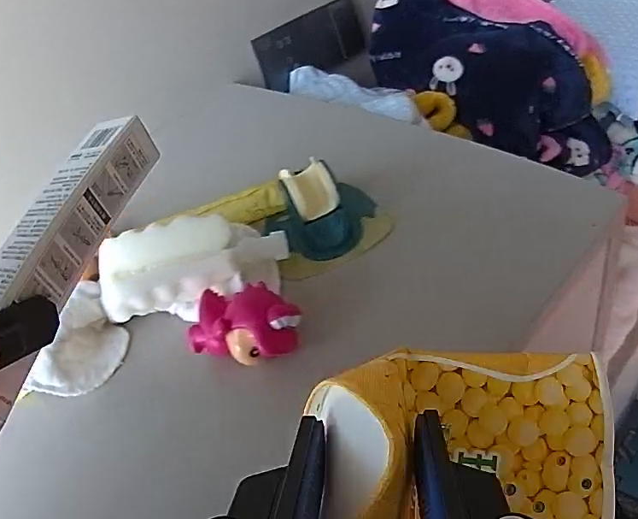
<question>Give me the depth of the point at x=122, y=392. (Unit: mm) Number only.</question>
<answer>306</answer>
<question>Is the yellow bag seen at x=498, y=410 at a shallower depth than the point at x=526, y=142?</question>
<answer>yep</answer>
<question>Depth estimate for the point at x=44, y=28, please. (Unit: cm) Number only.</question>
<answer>46.5</answer>
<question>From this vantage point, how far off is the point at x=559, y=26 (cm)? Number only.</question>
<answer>55.2</answer>
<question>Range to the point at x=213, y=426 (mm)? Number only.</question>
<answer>270</answer>
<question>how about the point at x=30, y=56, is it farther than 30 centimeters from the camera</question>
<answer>yep</answer>
